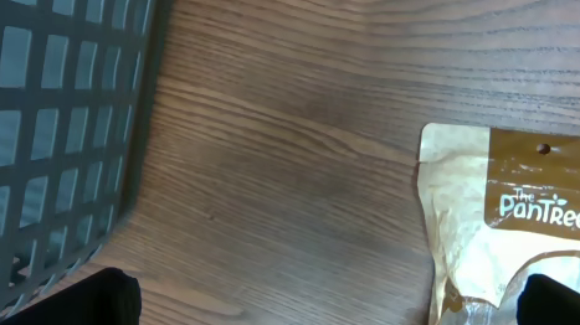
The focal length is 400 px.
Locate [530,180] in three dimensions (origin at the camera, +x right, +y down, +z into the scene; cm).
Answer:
(15.1, 1.1, 24.1)

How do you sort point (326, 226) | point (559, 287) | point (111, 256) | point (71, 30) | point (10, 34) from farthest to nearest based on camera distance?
point (111, 256), point (326, 226), point (71, 30), point (10, 34), point (559, 287)

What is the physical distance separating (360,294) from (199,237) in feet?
0.443

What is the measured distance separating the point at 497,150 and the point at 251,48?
186 mm

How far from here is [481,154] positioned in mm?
253

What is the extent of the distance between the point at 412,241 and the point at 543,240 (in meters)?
0.084

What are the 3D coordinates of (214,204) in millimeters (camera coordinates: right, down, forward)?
(-59, 32, 325)

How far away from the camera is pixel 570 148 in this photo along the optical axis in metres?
0.243

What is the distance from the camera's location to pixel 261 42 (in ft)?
0.971

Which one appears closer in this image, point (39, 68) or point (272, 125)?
point (39, 68)

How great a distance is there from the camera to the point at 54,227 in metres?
0.239

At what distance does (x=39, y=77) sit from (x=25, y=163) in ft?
0.136

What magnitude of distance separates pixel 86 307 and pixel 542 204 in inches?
9.81

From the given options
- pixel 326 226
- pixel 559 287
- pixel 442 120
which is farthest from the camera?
pixel 326 226

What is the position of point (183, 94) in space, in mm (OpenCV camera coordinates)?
(-82, -53, 319)

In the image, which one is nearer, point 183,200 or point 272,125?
point 272,125

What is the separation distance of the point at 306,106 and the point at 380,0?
3.53 inches

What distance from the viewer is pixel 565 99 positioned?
0.246 meters

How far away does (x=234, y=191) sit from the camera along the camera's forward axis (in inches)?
12.56

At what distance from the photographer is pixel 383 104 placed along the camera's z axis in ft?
0.914

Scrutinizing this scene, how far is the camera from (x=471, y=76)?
260mm

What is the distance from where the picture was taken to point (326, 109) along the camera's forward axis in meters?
0.290

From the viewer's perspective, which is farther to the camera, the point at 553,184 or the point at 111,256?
the point at 111,256
